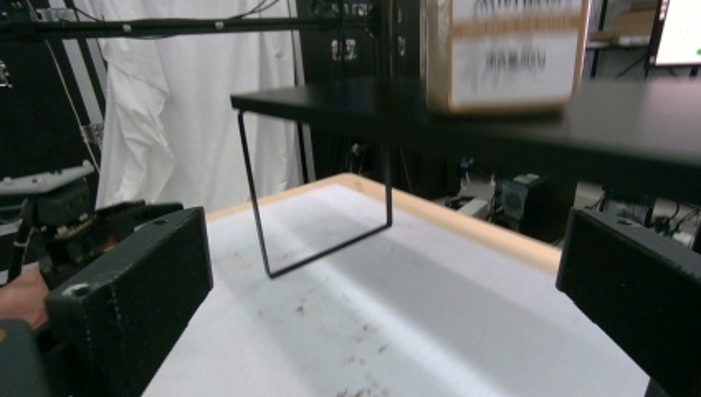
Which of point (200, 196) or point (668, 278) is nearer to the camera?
point (668, 278)

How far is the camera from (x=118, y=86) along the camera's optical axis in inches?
58.57

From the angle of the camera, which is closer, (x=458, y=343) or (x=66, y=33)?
(x=458, y=343)

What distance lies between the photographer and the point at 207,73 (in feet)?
5.634

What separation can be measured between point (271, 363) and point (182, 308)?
268mm

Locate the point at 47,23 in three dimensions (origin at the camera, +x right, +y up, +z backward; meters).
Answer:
(-0.767, 0.440, -0.904)

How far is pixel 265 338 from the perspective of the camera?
13.57 inches

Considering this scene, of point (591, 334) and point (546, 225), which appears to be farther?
point (546, 225)

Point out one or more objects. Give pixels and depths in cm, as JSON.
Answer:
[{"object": "jar", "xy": [505, 53], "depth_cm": 15.6}]

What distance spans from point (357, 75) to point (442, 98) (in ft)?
6.875

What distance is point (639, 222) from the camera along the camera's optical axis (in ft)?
4.239

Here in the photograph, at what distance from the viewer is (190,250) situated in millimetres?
86

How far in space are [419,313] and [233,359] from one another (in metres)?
0.181

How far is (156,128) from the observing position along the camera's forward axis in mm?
1574

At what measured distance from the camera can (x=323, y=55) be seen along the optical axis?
6.619 ft

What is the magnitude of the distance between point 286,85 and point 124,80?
73.6cm

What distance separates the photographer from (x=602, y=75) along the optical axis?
2.648 meters

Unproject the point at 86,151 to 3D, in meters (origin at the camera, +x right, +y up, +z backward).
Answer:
(-1.149, 0.202, -1.556)
